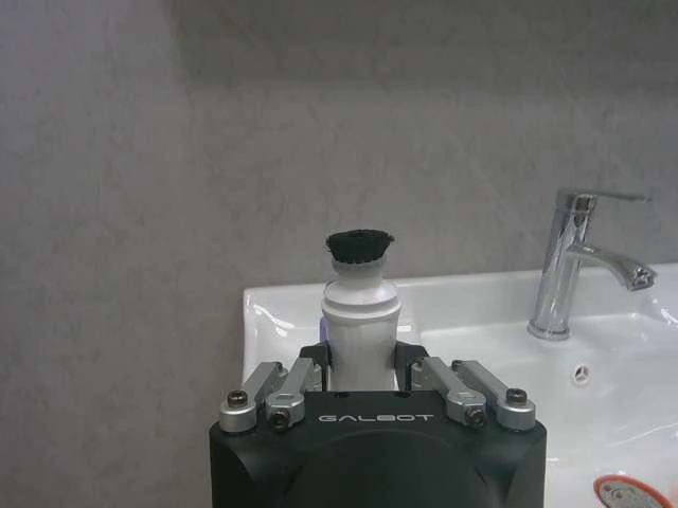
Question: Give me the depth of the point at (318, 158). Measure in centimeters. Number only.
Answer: 50.4

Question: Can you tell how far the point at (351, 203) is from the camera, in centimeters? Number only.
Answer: 52.6

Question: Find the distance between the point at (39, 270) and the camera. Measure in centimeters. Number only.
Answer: 47.0

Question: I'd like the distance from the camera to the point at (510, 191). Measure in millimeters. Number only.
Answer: 567

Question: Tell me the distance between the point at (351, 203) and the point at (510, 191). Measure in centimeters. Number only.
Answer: 22.3

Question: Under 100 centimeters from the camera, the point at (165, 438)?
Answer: yes

